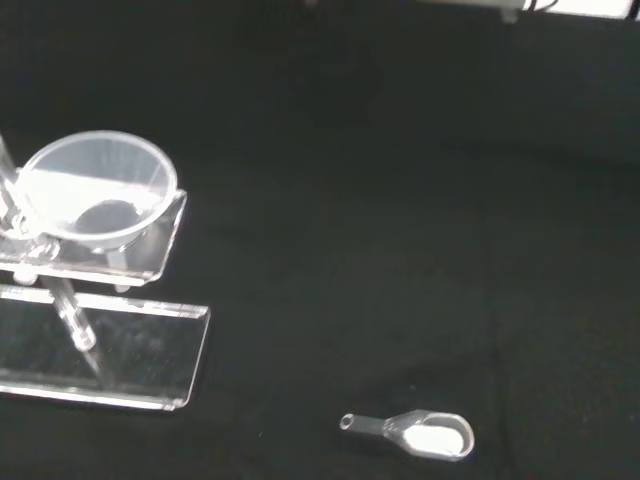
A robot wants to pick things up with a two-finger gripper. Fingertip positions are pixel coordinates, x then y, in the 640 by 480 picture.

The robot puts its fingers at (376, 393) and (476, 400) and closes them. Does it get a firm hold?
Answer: No

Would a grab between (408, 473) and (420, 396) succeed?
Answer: Yes

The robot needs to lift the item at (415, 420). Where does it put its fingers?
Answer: [[392, 453], [465, 415]]

